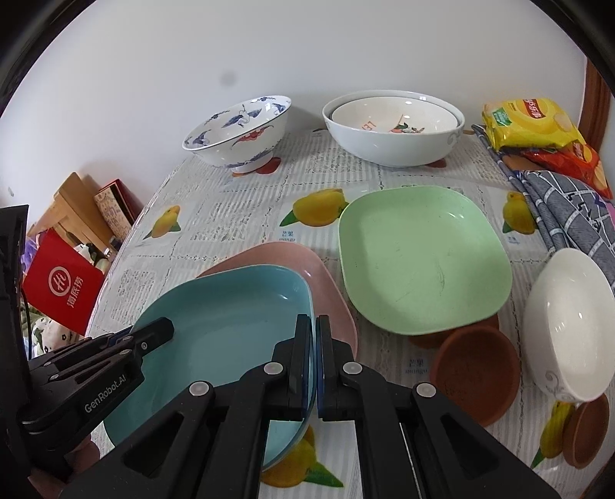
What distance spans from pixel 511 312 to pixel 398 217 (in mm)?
146

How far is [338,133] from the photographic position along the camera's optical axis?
25.1 cm

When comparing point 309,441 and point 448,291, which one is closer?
point 309,441

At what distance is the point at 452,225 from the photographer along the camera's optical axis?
0.21 metres

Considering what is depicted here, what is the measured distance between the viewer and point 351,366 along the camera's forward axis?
78 mm

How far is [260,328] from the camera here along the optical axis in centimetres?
15.0

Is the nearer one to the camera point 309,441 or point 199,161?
point 309,441

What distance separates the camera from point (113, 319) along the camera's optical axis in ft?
0.76

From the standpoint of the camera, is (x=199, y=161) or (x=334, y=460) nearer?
(x=334, y=460)

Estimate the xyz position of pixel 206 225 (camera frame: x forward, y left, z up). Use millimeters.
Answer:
(285, 138, 48)

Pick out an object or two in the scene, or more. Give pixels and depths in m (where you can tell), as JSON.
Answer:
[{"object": "large white bowl", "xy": [392, 127], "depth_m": 0.324}, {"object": "green square plate", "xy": [419, 261], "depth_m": 0.197}, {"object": "small white bowl", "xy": [569, 326]}, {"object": "blue-patterned bowl", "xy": [238, 131]}, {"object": "grey checked cloth", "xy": [569, 207]}, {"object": "red bag", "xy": [62, 284]}]

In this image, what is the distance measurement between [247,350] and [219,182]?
0.953 feet

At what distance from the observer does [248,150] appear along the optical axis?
0.28m

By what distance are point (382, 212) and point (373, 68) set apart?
285mm

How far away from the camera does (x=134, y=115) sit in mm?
367

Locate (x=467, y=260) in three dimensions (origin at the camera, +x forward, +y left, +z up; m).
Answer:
(0.186, -0.143, 0.001)

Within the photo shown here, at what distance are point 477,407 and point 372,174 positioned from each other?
0.27 m

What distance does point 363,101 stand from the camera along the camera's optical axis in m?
0.32
